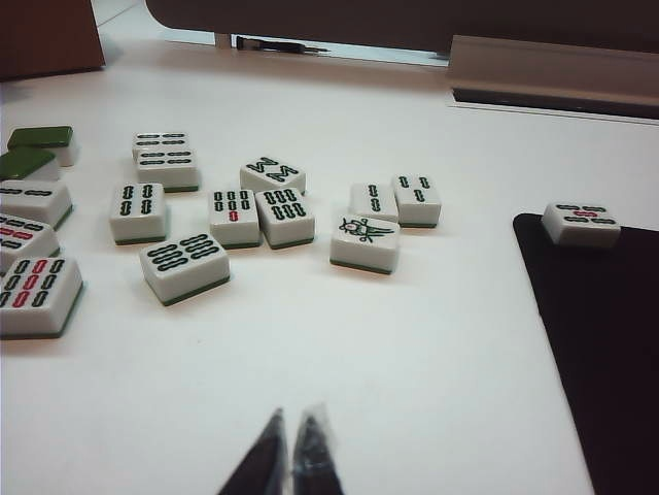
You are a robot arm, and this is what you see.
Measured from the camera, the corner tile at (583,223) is 0.335 metres away.
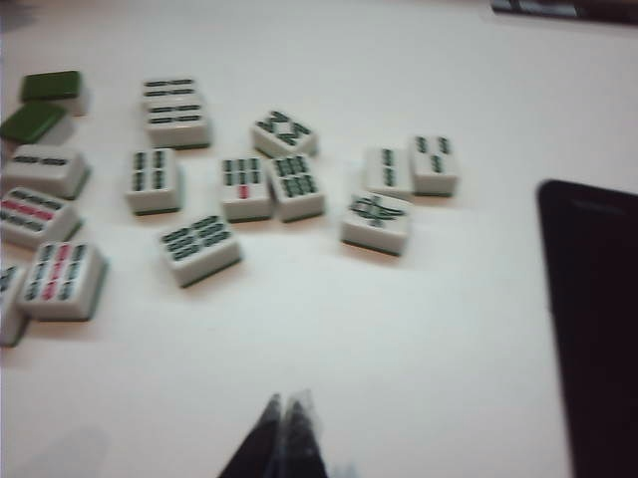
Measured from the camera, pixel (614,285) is 0.293 metres away.
